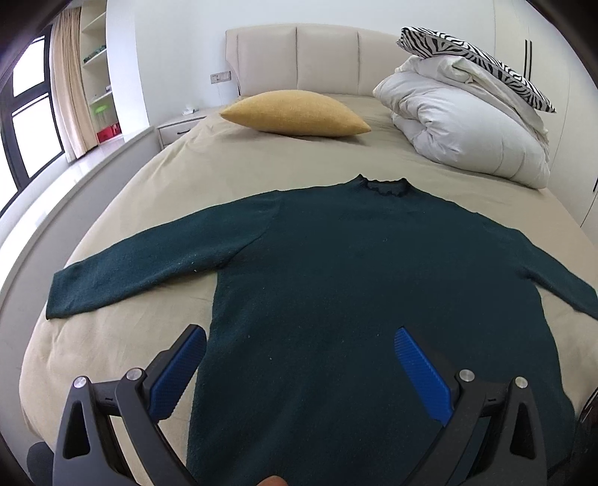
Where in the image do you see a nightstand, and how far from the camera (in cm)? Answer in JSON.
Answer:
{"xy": [179, 127], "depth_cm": 137.2}

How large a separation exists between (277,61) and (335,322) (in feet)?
5.919

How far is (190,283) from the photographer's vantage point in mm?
238

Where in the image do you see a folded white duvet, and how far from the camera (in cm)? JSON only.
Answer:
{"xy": [464, 127], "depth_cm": 39.2}

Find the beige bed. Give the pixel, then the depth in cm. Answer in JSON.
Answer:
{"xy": [187, 180], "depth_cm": 41.5}

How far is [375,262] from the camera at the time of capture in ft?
0.844

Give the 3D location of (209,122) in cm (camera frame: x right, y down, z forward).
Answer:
(-39.6, -59.8, 82.8)

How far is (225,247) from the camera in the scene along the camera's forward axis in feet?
0.877

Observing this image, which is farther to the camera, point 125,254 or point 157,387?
point 125,254

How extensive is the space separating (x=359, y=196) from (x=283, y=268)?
19.5 centimetres

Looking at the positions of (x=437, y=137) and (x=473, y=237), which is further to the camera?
(x=437, y=137)

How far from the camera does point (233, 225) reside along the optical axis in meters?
0.299

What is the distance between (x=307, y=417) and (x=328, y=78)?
1.817 m

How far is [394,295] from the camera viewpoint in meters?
0.224

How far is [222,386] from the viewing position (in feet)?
0.527

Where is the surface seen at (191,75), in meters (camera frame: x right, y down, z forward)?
(-0.916, -1.565, 1.334)

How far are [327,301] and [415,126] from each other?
70.7cm

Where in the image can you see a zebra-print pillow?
(475,56)

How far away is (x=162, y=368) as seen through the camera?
0.236 feet

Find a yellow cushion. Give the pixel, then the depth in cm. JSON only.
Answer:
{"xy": [295, 112], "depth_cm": 52.2}

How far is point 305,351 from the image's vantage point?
18.5 centimetres

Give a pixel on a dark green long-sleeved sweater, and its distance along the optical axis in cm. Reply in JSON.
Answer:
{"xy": [336, 269], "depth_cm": 24.8}

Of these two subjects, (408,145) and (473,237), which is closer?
(473,237)
